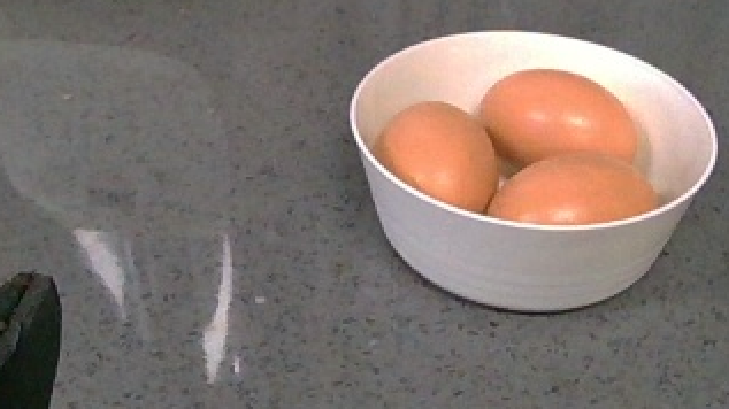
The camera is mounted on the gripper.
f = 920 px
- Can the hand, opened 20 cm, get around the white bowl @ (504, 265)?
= Yes.
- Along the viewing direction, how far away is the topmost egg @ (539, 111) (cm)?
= 32.4
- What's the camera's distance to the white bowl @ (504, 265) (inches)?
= 10.6
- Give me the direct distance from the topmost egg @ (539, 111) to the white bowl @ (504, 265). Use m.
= 0.073
